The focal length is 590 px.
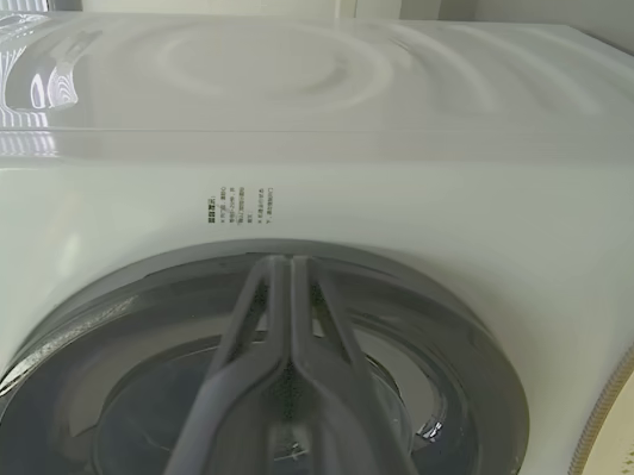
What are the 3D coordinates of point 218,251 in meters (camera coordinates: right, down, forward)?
(-0.068, 0.010, 0.399)

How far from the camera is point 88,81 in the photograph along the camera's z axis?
46.0 cm

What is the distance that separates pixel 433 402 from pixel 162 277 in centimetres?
27.1

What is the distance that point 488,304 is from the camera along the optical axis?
1.556 feet

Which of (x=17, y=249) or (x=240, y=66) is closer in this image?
(x=17, y=249)

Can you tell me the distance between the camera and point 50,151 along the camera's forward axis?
363 mm

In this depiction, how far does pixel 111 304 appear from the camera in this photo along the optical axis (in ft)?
1.247

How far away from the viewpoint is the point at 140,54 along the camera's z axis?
20.68 inches

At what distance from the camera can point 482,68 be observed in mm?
564

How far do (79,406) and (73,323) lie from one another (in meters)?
0.120

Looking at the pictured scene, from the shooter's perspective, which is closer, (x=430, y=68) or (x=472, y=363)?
(x=472, y=363)

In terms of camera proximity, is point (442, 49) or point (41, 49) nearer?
point (41, 49)

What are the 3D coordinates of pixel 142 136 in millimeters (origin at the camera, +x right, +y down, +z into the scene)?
(-120, -70, 390)

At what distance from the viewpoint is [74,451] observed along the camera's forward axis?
0.510 meters

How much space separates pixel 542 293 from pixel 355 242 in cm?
16.2

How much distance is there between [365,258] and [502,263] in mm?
112

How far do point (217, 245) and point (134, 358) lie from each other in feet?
0.377

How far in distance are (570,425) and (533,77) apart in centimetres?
32.8

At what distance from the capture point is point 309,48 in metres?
0.577

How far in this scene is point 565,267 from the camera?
18.22 inches

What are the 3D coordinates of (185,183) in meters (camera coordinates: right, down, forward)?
(-0.087, -0.035, 0.378)

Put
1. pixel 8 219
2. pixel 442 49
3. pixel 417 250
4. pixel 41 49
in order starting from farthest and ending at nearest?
pixel 442 49
pixel 41 49
pixel 417 250
pixel 8 219

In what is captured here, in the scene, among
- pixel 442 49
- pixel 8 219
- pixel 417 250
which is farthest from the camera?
pixel 442 49
